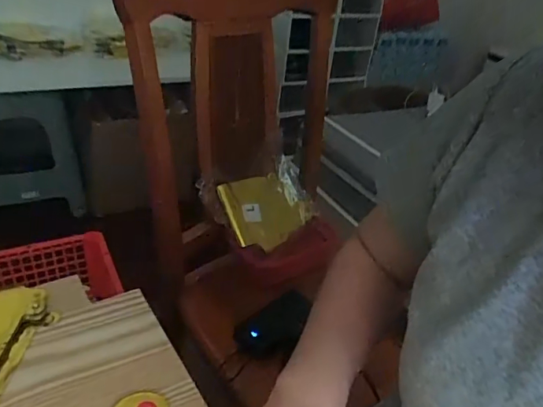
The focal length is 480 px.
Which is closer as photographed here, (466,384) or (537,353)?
(537,353)

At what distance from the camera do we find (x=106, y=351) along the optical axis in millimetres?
379

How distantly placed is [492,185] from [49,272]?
829mm

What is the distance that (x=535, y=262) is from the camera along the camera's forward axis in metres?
0.230

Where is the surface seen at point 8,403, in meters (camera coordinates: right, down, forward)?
(-0.182, 0.138, 0.334)

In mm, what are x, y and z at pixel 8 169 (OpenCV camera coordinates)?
(-925, -120, 1704)

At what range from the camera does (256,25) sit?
1.058m

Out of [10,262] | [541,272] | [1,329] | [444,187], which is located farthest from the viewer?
[10,262]

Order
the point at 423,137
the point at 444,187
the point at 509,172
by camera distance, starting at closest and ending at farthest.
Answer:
the point at 509,172
the point at 444,187
the point at 423,137

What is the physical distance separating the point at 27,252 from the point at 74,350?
550 millimetres

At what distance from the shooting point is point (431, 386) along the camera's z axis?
0.898 feet

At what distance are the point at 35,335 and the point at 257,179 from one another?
68.3cm

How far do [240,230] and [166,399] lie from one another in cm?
63.0

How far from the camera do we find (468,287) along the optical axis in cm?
26.1

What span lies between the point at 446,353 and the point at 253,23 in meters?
0.911

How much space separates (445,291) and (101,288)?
0.798m

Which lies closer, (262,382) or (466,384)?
(466,384)

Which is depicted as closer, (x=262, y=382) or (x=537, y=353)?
(x=537, y=353)

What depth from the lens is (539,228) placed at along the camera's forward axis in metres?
0.233

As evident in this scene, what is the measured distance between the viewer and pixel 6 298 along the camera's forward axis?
1.343ft

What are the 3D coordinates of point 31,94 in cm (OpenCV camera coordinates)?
(-70.5, -32.0, 142.1)

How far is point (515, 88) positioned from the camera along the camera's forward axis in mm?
259

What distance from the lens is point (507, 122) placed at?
258 mm
